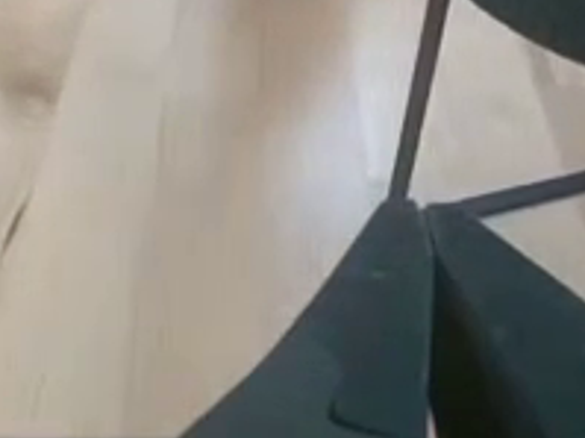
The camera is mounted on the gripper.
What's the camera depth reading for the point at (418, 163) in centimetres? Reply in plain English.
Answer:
Its depth is about 43.7 centimetres.
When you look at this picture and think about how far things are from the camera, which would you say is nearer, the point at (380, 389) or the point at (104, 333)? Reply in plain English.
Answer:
Pretty sure it's the point at (380, 389).
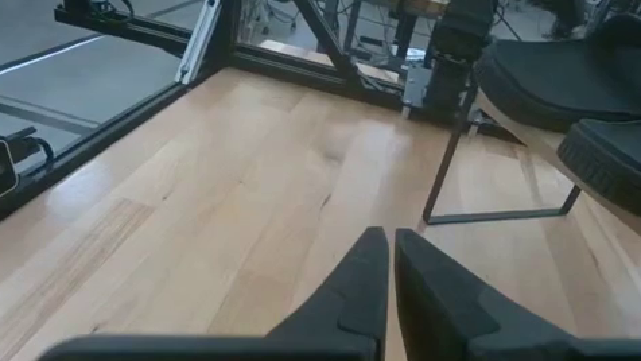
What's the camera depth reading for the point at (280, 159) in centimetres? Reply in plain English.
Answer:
Its depth is about 49.7 centimetres.
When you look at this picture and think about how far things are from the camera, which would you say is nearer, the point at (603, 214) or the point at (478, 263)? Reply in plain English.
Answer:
Pretty sure it's the point at (478, 263).
